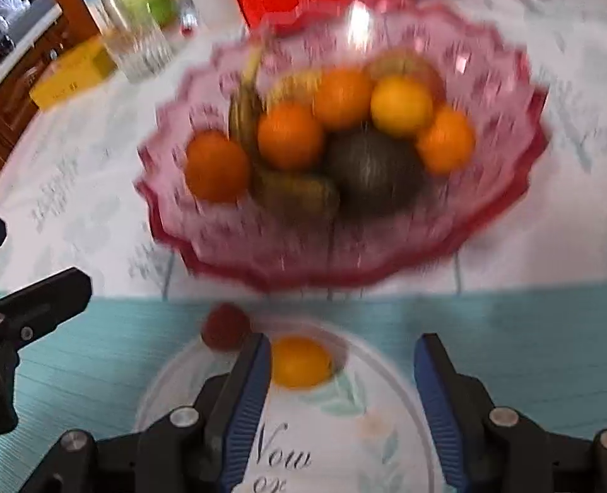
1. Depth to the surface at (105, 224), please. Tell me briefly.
Depth: 34.1 centimeters.
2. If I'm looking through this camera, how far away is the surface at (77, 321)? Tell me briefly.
Roughly 29.5 centimeters.
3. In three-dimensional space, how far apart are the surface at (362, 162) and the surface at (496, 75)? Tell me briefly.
Looks like 12.4 centimeters.
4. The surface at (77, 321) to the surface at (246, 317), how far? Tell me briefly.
Around 17.9 centimeters, point to point.
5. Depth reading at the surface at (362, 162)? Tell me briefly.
Looks like 20.7 centimeters.
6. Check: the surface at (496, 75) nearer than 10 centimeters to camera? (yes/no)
no
